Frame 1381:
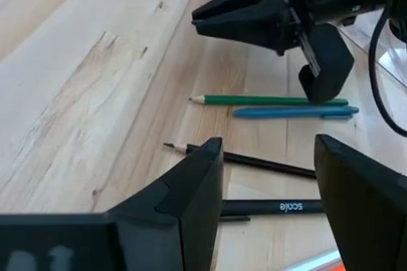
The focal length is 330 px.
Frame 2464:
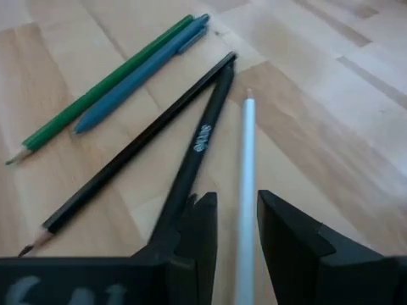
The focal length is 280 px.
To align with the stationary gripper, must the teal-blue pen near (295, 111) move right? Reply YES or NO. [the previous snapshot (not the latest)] NO
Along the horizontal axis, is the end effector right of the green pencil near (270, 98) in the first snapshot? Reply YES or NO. NO
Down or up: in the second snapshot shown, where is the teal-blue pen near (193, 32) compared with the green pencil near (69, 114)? up
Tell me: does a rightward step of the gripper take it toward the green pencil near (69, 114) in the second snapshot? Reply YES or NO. NO
